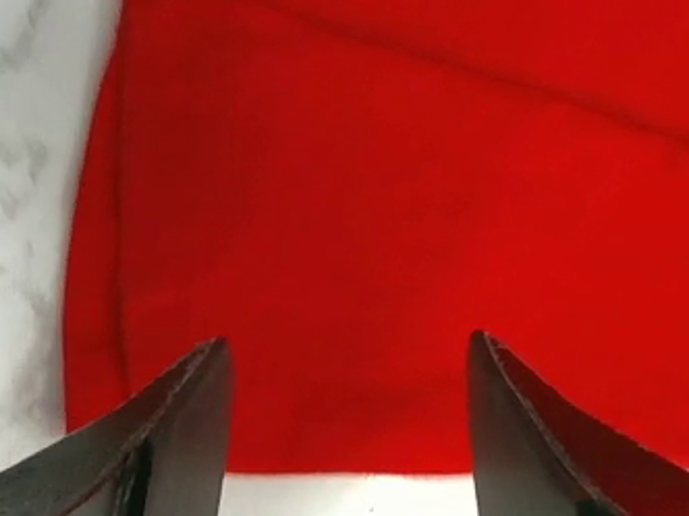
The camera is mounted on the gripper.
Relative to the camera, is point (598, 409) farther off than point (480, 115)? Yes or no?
yes
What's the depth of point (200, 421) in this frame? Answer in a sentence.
Its depth is about 118 millimeters.
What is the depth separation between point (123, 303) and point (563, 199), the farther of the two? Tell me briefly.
Looks like 58 millimeters.
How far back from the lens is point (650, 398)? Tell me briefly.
Estimated at 281 millimeters.
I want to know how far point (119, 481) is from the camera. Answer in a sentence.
Its depth is about 83 millimeters.
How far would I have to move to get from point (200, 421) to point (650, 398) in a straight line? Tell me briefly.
Roughly 208 millimeters in a straight line.
